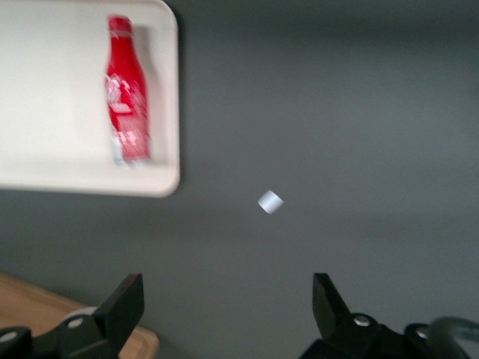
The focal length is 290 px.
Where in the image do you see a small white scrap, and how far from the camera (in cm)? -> (269, 201), 43.8 centimetres
